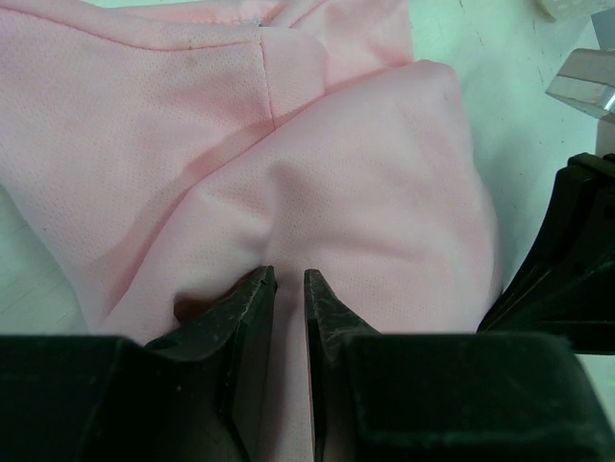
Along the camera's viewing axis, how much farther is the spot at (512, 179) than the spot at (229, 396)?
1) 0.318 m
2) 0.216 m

2

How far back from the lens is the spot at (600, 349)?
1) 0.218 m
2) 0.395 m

1

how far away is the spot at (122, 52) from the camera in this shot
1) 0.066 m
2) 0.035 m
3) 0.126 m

3

